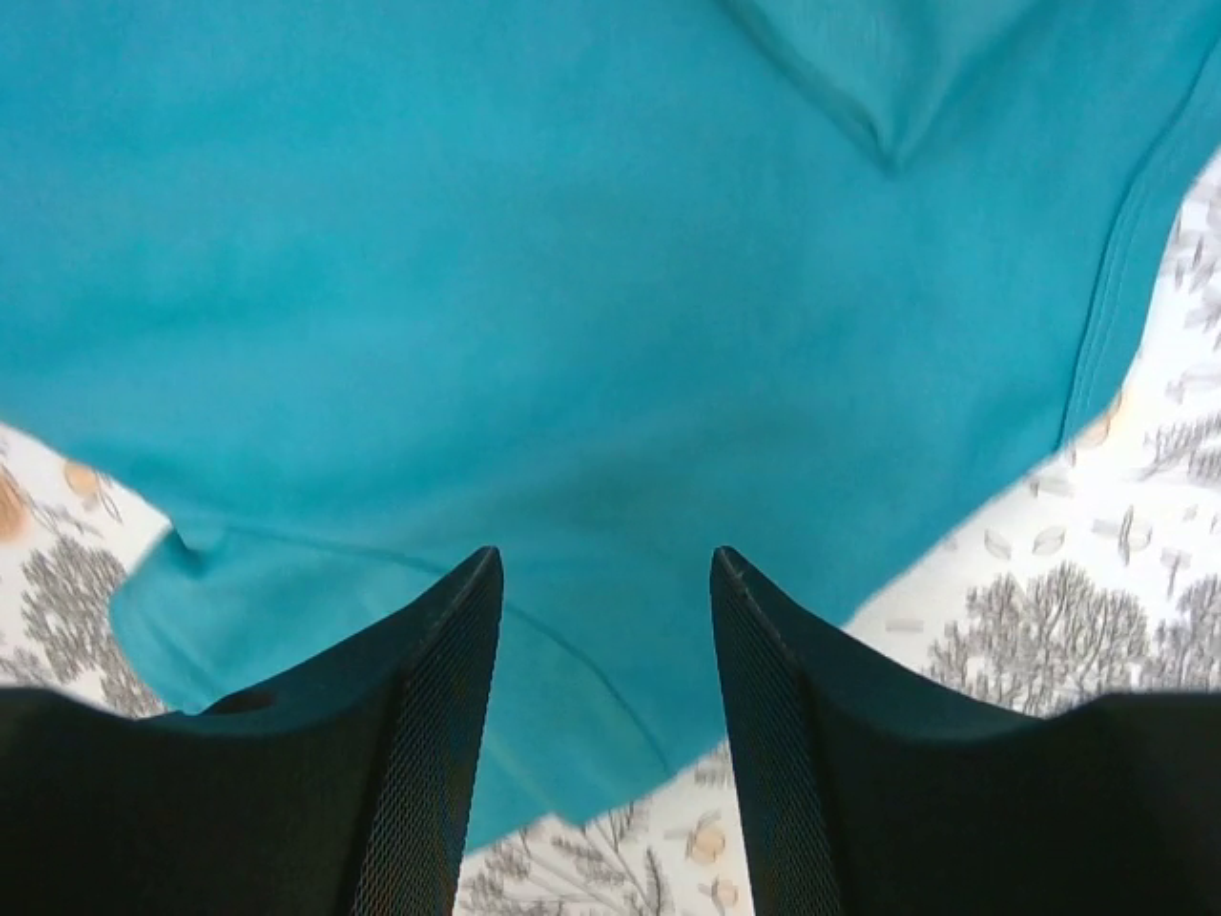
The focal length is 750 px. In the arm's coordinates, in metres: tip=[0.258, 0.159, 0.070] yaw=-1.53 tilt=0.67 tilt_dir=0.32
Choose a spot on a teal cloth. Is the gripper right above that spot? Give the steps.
Teal cloth: at (607, 291)
Going straight down, the gripper lands at: (650, 492)
Offset right in the picture ≈ -0.011 m
Offset up in the picture ≈ 0.052 m
Picture right, in the arm's axes = (cos(yaw), sin(yaw)) = (cos(-1.53), sin(-1.53)) = (0.041, -0.999)
Picture up, in the arm's axes = (-sin(yaw), cos(yaw)) = (0.999, 0.041)
Move = offset right * picture right + offset up * picture up = -0.011 * (0.041, -0.999) + 0.052 * (0.999, 0.041) = (0.051, 0.013) m
Goal = tip + move = (0.258, 0.159) + (0.051, 0.013) = (0.309, 0.172) m
Distance to move = sqrt(0.051^2 + 0.013^2) = 0.053 m
Lined up (within 0.02 m)? 0.053 >= 0.02, so no
